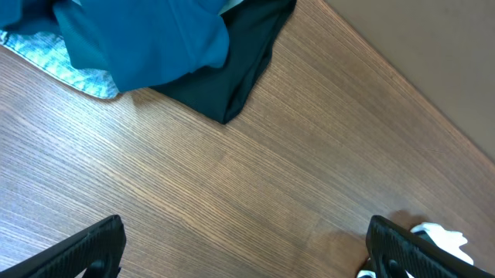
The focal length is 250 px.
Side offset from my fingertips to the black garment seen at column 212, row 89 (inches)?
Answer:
Left: 1.5 in.
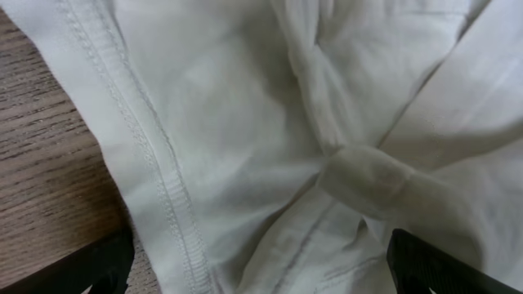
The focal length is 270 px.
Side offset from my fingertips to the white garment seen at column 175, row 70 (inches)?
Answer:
Left: 1.1 in.
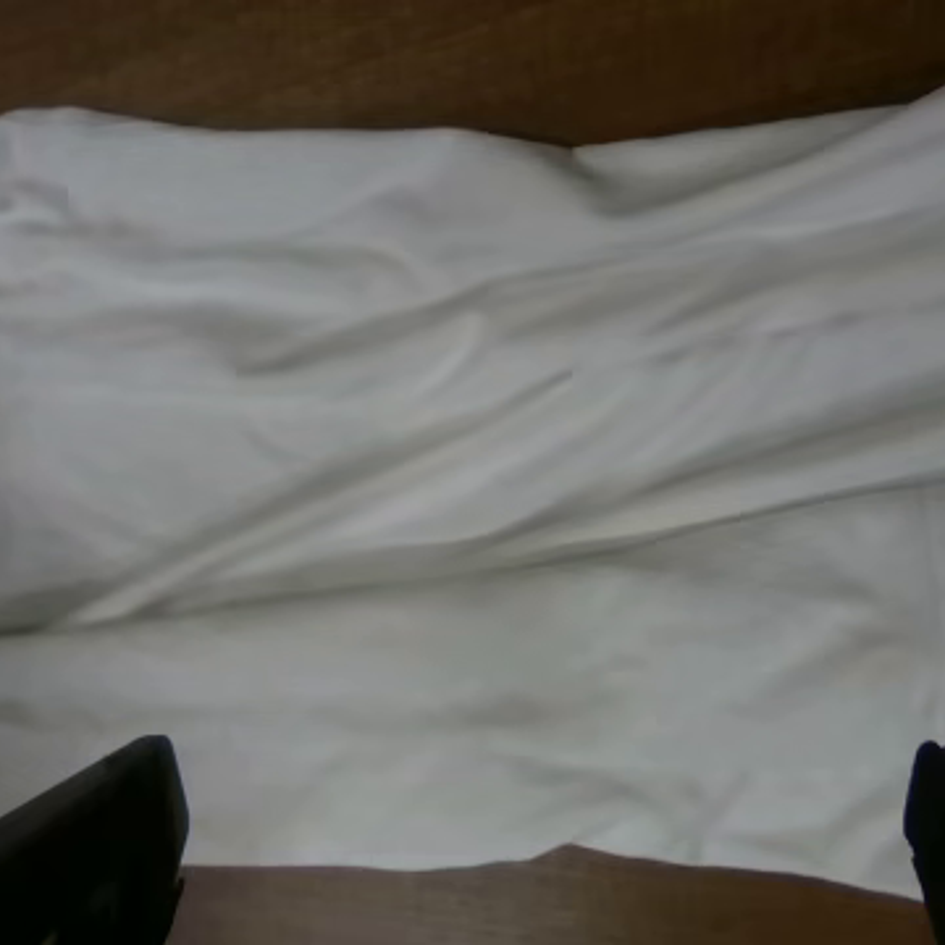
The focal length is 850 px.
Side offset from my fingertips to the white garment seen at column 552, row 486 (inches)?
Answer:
Left: 0.2 in.
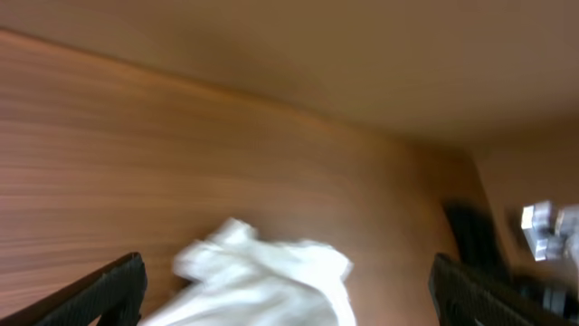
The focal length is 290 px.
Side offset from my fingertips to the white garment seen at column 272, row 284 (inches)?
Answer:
Left: 0.8 in.
